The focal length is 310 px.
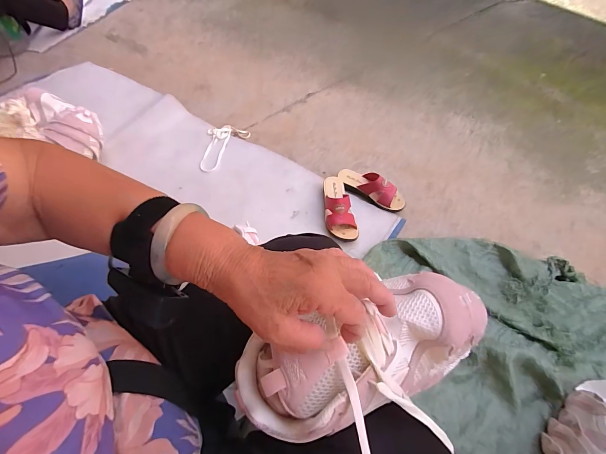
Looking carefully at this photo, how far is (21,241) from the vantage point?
0.866ft

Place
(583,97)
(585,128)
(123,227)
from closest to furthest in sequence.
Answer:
1. (123,227)
2. (585,128)
3. (583,97)

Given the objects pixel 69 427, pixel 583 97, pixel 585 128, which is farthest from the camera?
pixel 583 97

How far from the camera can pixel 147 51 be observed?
1481 millimetres

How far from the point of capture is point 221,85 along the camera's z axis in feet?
4.468

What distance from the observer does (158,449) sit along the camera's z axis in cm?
25.2

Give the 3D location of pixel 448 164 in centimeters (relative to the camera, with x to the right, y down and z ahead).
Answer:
(51.5, -22.1, 111.3)

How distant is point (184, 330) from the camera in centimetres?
34.1

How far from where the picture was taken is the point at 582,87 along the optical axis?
1435mm

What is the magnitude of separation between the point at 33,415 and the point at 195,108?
1.254m

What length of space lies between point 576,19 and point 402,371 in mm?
2364

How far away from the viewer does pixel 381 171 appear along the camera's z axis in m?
1.067

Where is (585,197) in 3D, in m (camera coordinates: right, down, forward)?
(0.945, -0.099, 1.052)

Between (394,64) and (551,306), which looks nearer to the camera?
(551,306)

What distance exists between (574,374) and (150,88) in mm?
1660

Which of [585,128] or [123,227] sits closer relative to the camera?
[123,227]

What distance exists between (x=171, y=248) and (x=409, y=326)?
209 millimetres

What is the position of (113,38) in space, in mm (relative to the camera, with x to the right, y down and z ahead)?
(-948, -943, 1572)

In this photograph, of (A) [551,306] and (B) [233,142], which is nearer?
(A) [551,306]

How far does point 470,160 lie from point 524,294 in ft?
1.716

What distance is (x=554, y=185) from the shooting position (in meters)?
1.088

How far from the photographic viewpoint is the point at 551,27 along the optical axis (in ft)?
5.566

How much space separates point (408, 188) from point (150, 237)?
0.935m
